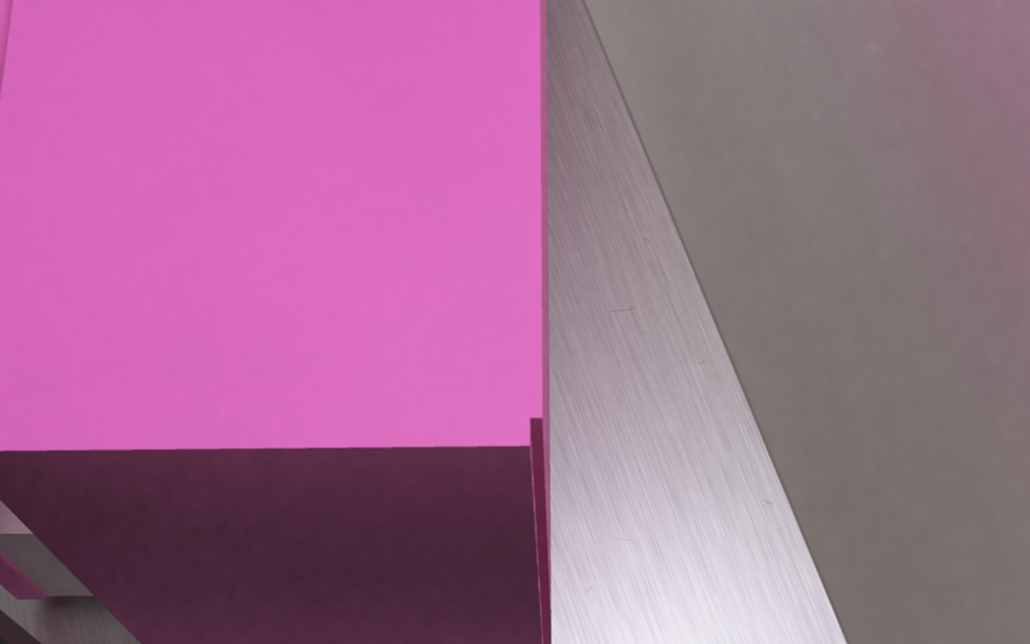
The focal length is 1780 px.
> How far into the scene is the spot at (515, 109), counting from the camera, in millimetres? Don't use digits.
five hundred thirty-seven millimetres
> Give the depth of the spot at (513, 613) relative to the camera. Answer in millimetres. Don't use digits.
six hundred seventy-one millimetres
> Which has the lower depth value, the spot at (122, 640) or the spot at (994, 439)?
the spot at (122, 640)
